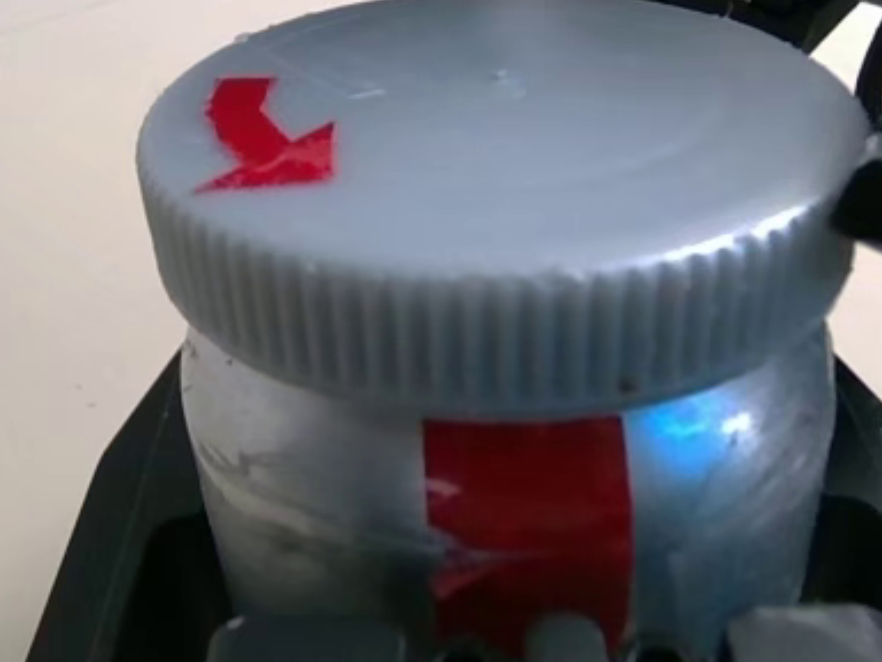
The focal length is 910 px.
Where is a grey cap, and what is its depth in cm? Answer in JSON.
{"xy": [499, 219], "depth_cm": 6.3}
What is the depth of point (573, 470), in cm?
6.6
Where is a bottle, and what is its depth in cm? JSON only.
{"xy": [508, 474], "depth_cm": 6.6}
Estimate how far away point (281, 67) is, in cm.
8.8
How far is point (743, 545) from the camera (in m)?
0.07
